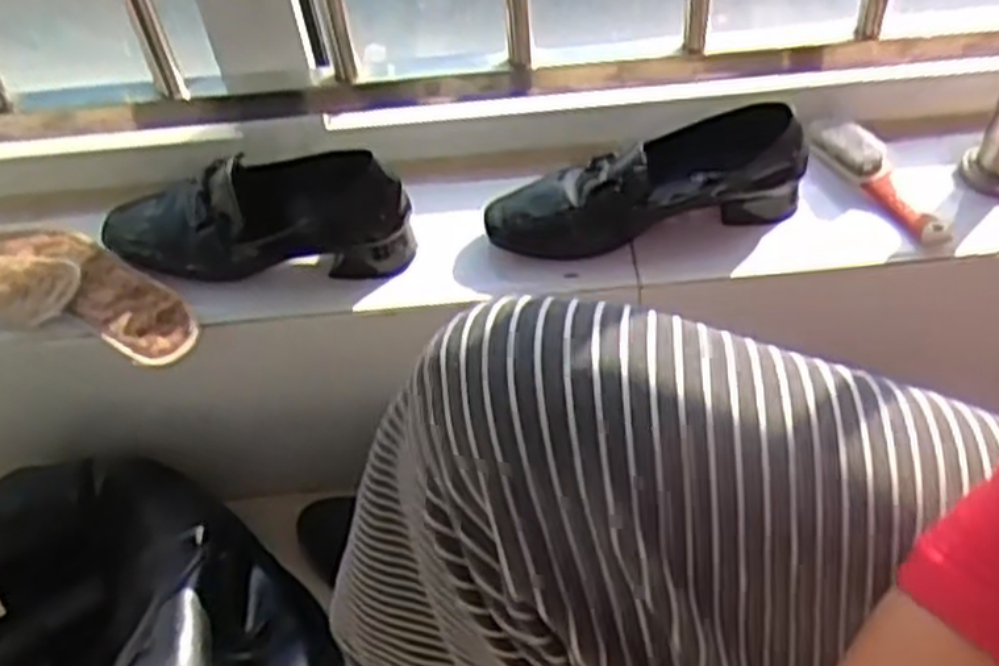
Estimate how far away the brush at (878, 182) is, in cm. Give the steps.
Edge pixels: (817, 120), (951, 237)
Actual size parallel to the image plane ≈ 14.4 cm
Size in the image = √((951 - 817)² + (237 - 120)²) = 178 px
Focal length ≈ 980 px
Depth = focal length × actual size / size in the image = 980 × 14.4 / 178 = 79.3 cm
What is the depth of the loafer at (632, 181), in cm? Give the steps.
Edge pixels: (483, 214), (809, 153)
Actual size parallel to the image plane ≈ 26.7 cm
Size in the image = √((809 - 483)² + (214 - 153)²) = 332 px
Depth = focal length × actual size / size in the image = 980 × 26.7 / 332 = 78.8 cm
